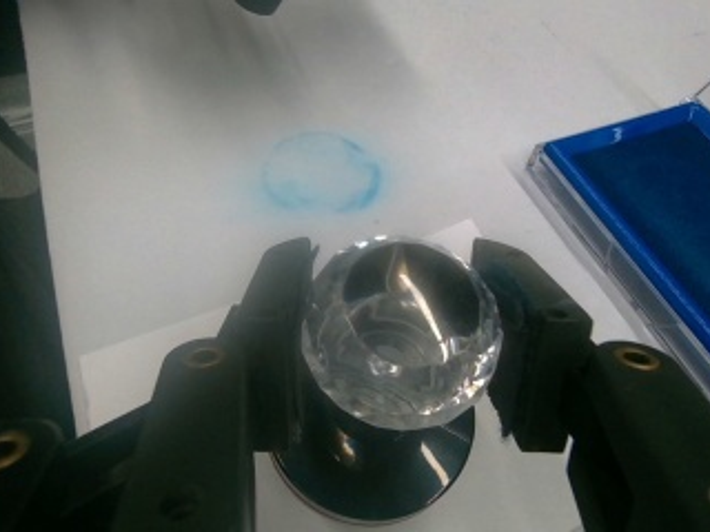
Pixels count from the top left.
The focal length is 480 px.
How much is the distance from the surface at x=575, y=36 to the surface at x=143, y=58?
23 cm
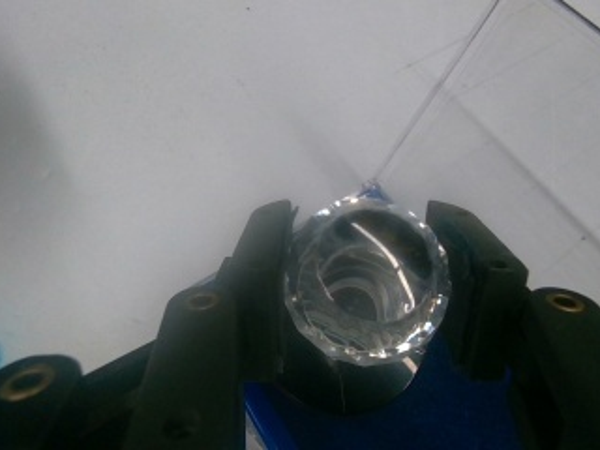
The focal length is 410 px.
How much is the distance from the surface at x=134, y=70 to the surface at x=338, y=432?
19 cm
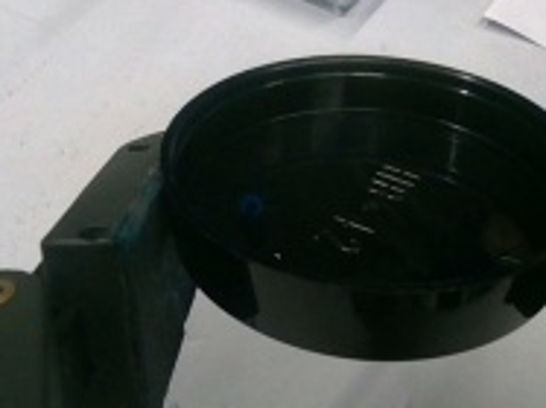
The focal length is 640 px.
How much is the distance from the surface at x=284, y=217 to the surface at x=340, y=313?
3 cm
